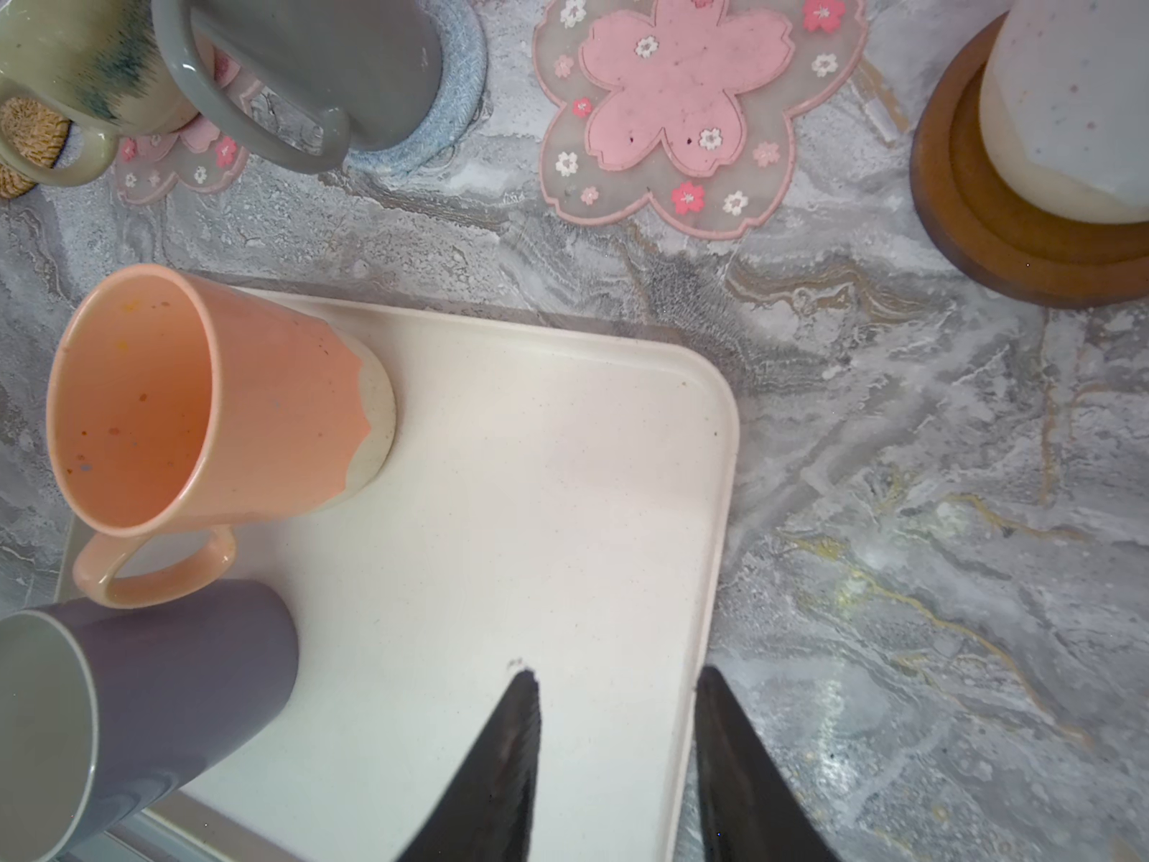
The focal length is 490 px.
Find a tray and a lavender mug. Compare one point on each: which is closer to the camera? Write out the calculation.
Tray: at (517, 485), depth ≈ 22.8 cm
Lavender mug: at (143, 710), depth ≈ 18.5 cm
Compare the depths: 18.5 < 22.8
Closer to the camera: lavender mug
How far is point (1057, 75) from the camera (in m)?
0.132
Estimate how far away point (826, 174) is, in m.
0.206
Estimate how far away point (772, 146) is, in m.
0.210
